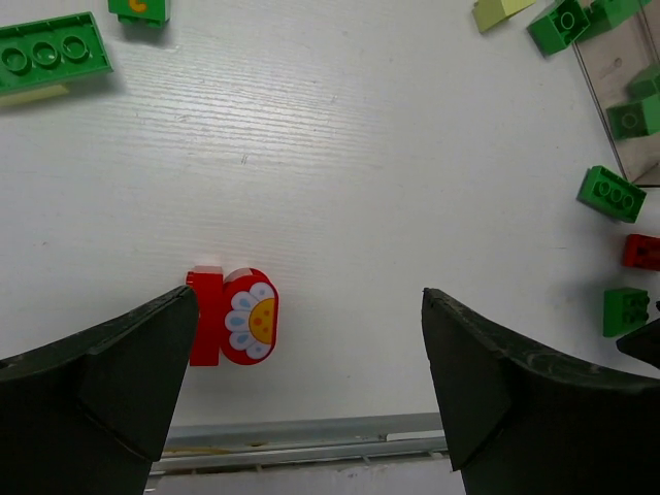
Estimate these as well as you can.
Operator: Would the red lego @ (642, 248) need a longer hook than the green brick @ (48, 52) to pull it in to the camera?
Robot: yes
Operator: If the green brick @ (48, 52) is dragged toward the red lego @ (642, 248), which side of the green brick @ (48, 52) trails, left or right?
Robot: left
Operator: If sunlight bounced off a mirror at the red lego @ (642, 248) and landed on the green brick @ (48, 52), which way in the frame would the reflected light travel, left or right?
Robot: left
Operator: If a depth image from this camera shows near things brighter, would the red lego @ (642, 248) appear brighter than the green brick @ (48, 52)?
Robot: no
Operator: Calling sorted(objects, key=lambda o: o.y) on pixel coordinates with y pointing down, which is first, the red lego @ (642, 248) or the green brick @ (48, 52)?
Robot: the green brick
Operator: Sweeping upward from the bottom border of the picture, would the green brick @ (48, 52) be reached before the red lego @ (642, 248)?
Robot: no
